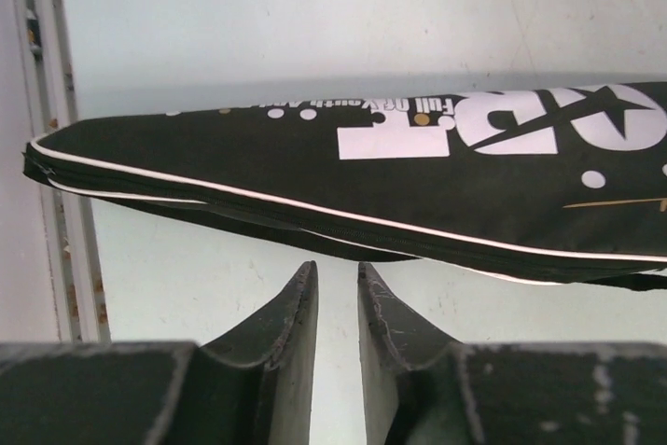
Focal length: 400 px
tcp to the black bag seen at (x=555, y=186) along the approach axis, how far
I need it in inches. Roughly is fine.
5 in.
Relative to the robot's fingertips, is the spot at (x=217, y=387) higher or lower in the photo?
Lower.
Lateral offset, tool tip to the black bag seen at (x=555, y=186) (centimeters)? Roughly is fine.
15 cm right.
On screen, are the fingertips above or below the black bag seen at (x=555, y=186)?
Below.
